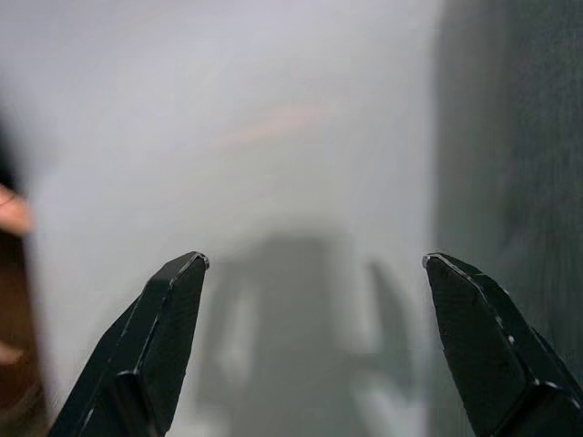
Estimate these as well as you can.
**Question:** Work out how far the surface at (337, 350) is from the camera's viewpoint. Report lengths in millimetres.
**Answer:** That's 162 millimetres.

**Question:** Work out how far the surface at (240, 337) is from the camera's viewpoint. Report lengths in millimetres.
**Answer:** That's 167 millimetres.

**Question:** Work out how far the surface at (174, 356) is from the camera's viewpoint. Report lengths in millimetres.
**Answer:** That's 83 millimetres.

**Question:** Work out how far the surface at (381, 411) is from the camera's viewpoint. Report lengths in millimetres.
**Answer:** That's 151 millimetres.

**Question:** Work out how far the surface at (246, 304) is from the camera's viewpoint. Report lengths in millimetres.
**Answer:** That's 171 millimetres.

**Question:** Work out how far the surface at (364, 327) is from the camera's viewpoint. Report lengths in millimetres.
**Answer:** That's 163 millimetres.

